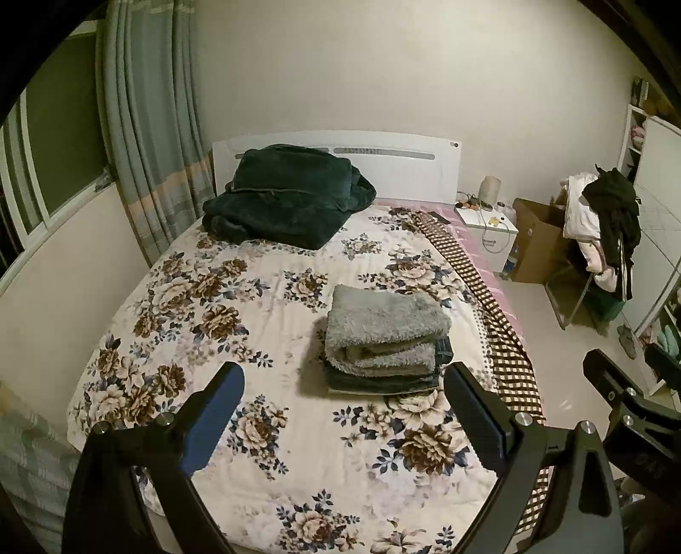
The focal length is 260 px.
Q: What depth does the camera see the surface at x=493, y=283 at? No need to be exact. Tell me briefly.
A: The camera depth at the surface at x=493, y=283 is 105 centimeters.
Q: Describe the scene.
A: A bedroom holds a large bed with a floral cover, with a dark green bundle near the white headboard and some fabric items nearer the middle. A white nightstand, a cardboard box and a seat draped with clothes are on the right, and a curtained window is on the left. Dark robotic gripper parts show at the bottom and right edges.
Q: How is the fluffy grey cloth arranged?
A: Folded, on top of darker fabric
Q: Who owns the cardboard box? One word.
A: Unknown
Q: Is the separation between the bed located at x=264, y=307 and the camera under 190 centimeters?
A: Yes
